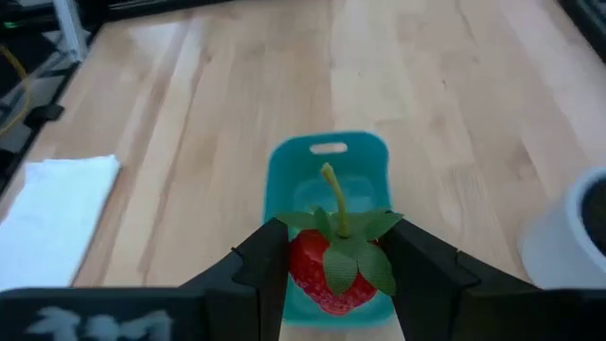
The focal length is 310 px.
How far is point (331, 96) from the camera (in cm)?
37.9
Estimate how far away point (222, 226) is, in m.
0.309
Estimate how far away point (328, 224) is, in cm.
9.7
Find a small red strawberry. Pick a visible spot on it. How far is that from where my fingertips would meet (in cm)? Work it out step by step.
Where the fingertips would meet: pixel (334, 224), depth: about 10.9 cm
Small red strawberry: pixel (339, 261), depth: about 8.7 cm
Ahead = object depth - fingertip depth = 8.7 - 10.9 = -2.2 cm
Right of the fingertips: about -0.1 cm
Down from the fingertips: about 0.7 cm
Total distance = sqrt(ahead^2 + right^2 + down^2) = sqrt((-2.2)^2 + (-0.1)^2 + 0.7^2) = 2.3 cm
